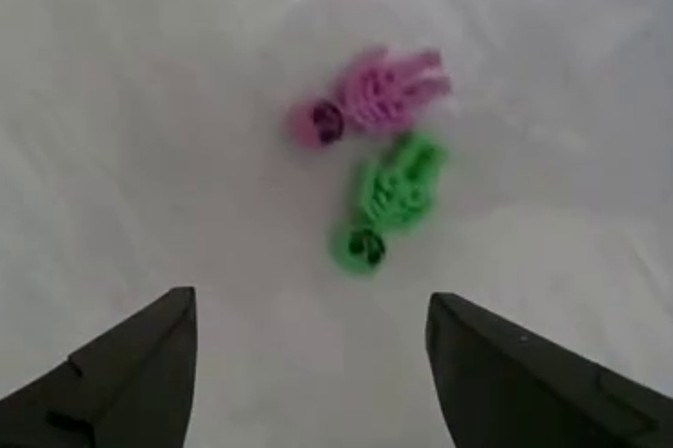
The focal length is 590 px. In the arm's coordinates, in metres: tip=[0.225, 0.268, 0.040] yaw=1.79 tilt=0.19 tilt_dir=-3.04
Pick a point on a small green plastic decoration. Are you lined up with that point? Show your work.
Small green plastic decoration: pixel (394, 200)
Where the gripper would land: (298, 263)
Error right in the image ≈ 0.022 m
Error up in the image ≈ 0.017 m
Image right, in the arm's axes = (cos(yaw), sin(yaw)) = (cos(1.79), sin(1.79)) = (-0.217, 0.976)
Image up, in the arm's axes = (-sin(yaw), cos(yaw)) = (-0.976, -0.217)
Move = error right × image right + error up × image up = 0.022 × (-0.217, 0.976) + 0.017 × (-0.976, -0.217) = (-0.021, 0.018) m
Target = tip + move = (0.225, 0.268) + (-0.021, 0.018) = (0.204, 0.286) m
Distance to move = √((-0.021)² + 0.018²) = 0.028 m
Lined up (within 0.02 m)? 0.028 ≥ 0.02, so no
